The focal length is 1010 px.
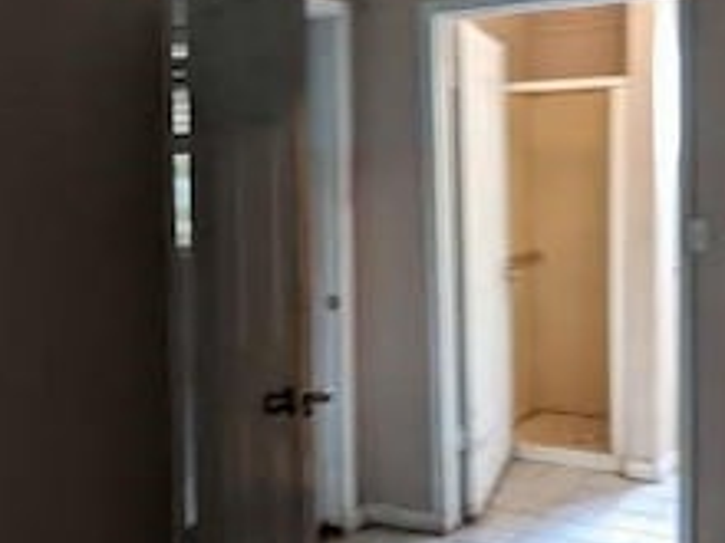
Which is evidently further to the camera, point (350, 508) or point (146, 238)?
point (350, 508)

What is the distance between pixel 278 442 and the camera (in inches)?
95.5

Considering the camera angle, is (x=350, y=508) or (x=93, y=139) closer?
(x=93, y=139)

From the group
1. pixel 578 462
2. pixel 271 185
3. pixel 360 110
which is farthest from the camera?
pixel 578 462

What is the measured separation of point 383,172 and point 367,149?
106 millimetres

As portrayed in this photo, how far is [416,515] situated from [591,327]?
1845mm

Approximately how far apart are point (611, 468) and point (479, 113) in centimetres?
171

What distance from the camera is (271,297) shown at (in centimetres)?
243

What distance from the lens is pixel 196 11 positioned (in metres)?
2.75

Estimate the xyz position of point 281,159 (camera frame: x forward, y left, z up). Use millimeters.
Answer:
(2335, 185, 261)

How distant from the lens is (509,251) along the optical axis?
484 centimetres

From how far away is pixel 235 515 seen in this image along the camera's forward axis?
2.66 meters

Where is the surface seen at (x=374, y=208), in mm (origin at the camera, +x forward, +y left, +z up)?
(3735, -45, 235)

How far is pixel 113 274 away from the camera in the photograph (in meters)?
2.71

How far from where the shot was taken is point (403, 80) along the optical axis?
11.9 feet

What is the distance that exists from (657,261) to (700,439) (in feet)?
4.13

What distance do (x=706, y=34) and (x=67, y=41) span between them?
1.89 meters

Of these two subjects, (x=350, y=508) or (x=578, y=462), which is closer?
(x=350, y=508)

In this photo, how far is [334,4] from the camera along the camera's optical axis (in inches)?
140

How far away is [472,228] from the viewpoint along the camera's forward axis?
152 inches

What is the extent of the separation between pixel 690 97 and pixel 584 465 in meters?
2.04

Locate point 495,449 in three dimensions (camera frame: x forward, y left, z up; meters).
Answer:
(4.34, -0.57, -0.75)

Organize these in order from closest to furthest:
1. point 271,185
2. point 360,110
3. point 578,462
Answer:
point 271,185 < point 360,110 < point 578,462
